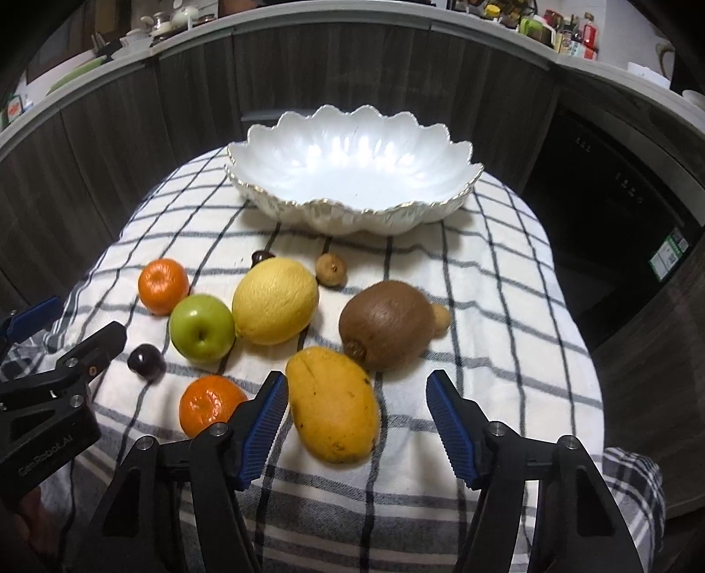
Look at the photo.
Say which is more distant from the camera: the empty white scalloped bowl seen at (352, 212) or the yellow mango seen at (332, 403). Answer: the empty white scalloped bowl
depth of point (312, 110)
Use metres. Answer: approx. 0.691 m
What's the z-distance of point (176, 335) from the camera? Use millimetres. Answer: approx. 145 mm
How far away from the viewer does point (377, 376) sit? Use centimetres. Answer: approx. 17.8 cm
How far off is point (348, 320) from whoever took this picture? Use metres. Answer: approx. 0.163 m
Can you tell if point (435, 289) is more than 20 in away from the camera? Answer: no
